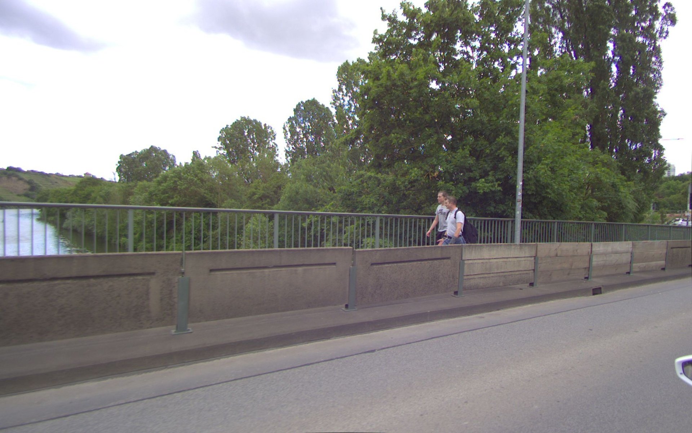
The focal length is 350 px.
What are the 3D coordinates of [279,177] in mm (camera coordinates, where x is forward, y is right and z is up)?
(42486, -8235, 4770)

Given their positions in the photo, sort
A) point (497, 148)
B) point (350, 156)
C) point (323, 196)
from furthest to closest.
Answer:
point (350, 156) → point (323, 196) → point (497, 148)

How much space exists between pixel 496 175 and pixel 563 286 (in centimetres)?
512

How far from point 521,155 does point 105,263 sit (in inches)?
437

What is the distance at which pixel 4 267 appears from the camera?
3005mm

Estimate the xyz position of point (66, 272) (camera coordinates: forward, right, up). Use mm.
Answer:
(3240, -2579, -468)

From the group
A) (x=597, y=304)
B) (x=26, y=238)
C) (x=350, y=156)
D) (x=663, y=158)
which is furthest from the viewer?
(x=350, y=156)

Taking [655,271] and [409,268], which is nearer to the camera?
[409,268]

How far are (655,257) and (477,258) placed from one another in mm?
7560

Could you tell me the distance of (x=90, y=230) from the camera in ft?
18.3

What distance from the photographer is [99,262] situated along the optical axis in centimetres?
335

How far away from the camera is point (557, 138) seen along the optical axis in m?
12.5

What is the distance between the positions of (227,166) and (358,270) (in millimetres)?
58899

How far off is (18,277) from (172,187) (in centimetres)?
7498

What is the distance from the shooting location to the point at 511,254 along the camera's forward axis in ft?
21.9

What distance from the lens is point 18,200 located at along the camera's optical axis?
5086mm

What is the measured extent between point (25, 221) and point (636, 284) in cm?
1178

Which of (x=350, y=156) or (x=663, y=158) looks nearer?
(x=663, y=158)

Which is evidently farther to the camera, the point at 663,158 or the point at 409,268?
the point at 663,158

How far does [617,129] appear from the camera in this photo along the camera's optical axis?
2224 centimetres

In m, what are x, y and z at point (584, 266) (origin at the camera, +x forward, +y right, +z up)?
(8.08, 5.37, -1.03)

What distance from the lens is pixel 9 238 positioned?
5.02 meters

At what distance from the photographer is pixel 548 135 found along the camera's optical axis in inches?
420
